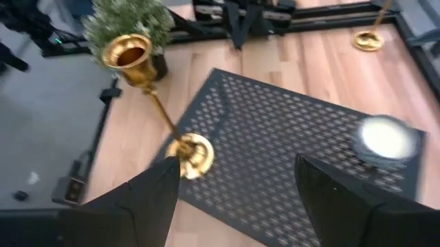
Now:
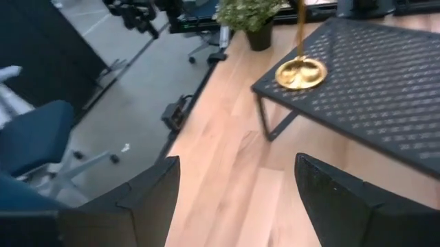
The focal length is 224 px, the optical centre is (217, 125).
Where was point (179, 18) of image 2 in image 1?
[50, 39]
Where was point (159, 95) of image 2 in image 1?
[61, 104]
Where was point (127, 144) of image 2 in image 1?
[34, 173]
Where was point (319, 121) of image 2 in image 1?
[213, 216]
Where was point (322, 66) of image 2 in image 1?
[209, 142]
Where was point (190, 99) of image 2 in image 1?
[86, 159]
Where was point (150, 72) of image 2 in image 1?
[42, 76]
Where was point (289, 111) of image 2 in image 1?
hidden
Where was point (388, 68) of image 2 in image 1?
[266, 141]
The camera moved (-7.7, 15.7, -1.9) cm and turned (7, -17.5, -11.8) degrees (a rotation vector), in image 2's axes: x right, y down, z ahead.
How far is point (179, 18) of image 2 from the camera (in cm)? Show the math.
In image 1: (50, 39)
Lens distortion: small
Corrected for the turn = (50, 39) rotated by (-7, 17.5, 11.8) degrees = (157, 59)
Parallax in y = 59 - 18 = 41 px
Pixels from centre = 59 - 125 = -66 px
Depth = (focal length · move down - pixels from centre · move ahead) / parallax = (224 · 15.7 - (-66) · (-1.9)) / 41 = (3516.8 - 125.4) / 41 = 3391.4 / 41 = 82.7 cm
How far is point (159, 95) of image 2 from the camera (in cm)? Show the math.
In image 1: (61, 104)
Lens distortion: small
Corrected for the turn = (61, 104) rotated by (-7, 17.5, 11.8) degrees = (151, 112)
Parallax in y = 112 - 95 = 17 px
Pixels from centre = 112 - 125 = -13 px
Depth = (focal length · move down - pixels from centre · move ahead) / parallax = (224 · 15.7 - (-13) · (-1.9)) / 17 = (3516.8 - 24.7) / 17 = 3492.1 / 17 = 205.4 cm
